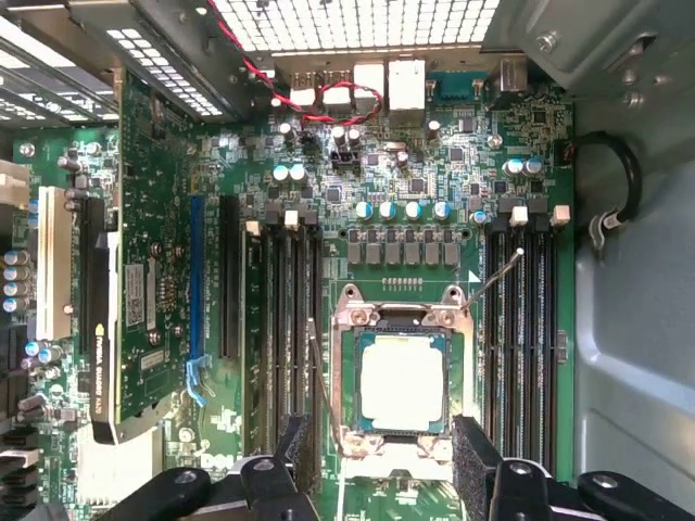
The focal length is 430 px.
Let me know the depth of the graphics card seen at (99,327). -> Approximately 6.8 in.
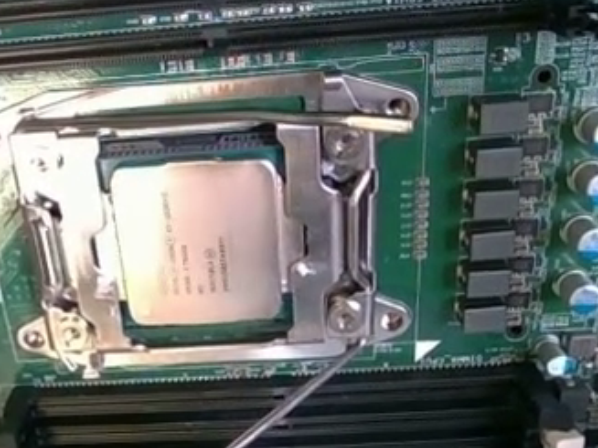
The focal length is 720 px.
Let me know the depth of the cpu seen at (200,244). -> Approximately 6.7 in.
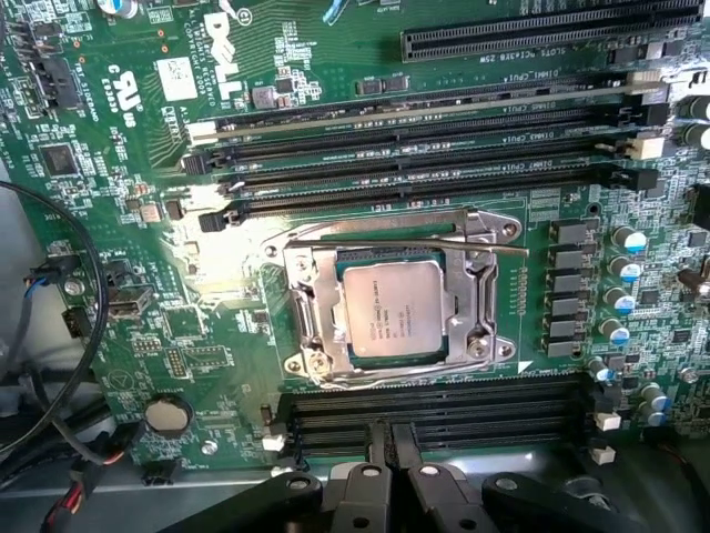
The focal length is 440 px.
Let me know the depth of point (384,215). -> Approximately 6.7 in.
